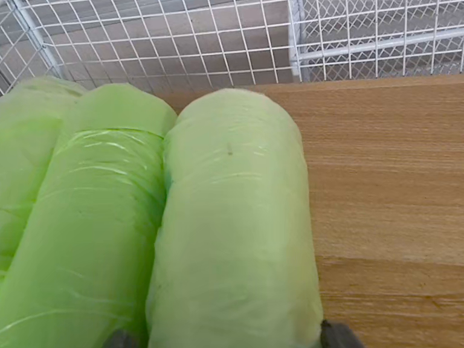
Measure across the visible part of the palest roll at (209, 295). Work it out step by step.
Physical size: about 4.2 cm
Opposite edges: (148, 295), (319, 295)
Size in pixels = 319 - 148 = 171 px
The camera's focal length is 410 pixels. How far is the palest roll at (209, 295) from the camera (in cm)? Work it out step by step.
Depth = focal length * physical size / size in pixels = 410 * 4.2 / 171 = 10.1 cm
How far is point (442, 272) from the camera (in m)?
0.135
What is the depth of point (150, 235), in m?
0.127
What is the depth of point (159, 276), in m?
0.105
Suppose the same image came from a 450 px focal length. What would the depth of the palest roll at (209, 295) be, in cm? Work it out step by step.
Depth = focal length * physical size / size in pixels = 450 * 4.2 / 171 = 11.1 cm
